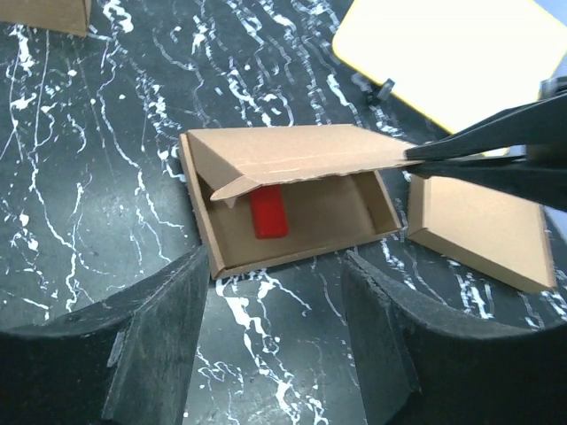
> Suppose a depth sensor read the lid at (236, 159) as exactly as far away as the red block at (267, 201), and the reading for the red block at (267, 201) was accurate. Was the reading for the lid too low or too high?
too high
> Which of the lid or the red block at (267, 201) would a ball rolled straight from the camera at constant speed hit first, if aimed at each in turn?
the lid
